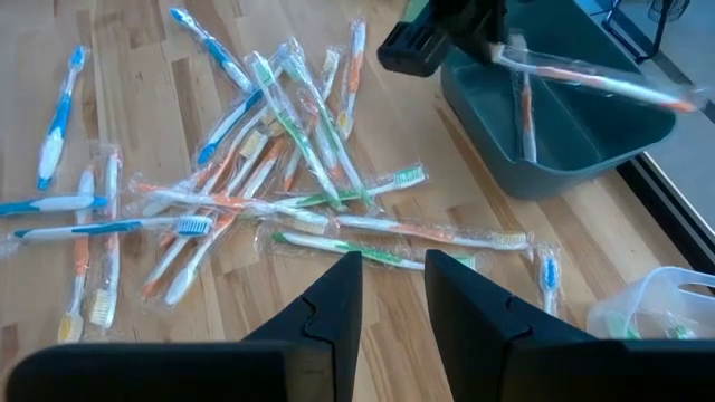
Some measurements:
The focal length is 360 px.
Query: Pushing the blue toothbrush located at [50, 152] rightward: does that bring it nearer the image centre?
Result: yes
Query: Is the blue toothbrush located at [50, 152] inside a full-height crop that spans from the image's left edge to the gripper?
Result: yes
